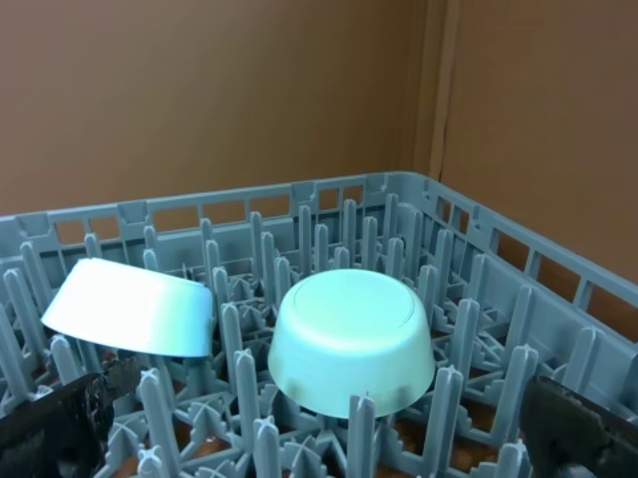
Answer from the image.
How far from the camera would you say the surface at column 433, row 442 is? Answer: Roughly 26.0 centimetres from the viewpoint.
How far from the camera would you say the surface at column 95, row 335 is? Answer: Roughly 27.1 centimetres from the viewpoint.
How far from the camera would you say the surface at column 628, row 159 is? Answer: Roughly 37.6 centimetres from the viewpoint.
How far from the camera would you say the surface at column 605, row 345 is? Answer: Roughly 31.1 centimetres from the viewpoint.
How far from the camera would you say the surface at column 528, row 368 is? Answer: Roughly 26.2 centimetres from the viewpoint.
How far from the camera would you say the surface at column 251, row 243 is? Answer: Roughly 45.8 centimetres from the viewpoint.
